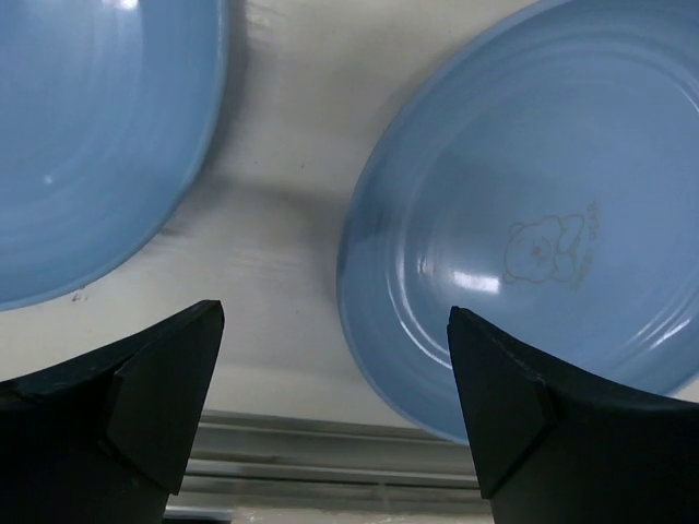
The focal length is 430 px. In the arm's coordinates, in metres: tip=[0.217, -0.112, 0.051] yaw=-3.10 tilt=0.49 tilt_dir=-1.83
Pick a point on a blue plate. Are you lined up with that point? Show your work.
Blue plate: pixel (113, 82)
Where the gripper would land: (321, 266)
Error right in the image ≈ -0.068 m
Error up in the image ≈ 0.075 m
Image right, in the arm's axes = (cos(yaw), sin(yaw)) = (cos(-3.10), sin(-3.10)) = (-0.999, -0.042)
Image up, in the arm's axes = (-sin(yaw), cos(yaw)) = (0.042, -0.999)
Move = error right × image right + error up × image up = -0.068 × (-0.999, -0.042) + 0.075 × (0.042, -0.999) = (0.071, -0.072) m
New position = tip + move = (0.217, -0.112) + (0.071, -0.072) = (0.288, -0.184) m
Length of the move = √(0.071² + (-0.072)²) = 0.101 m
Lined up (within 0.02 m)? 0.101 ≥ 0.02, so no
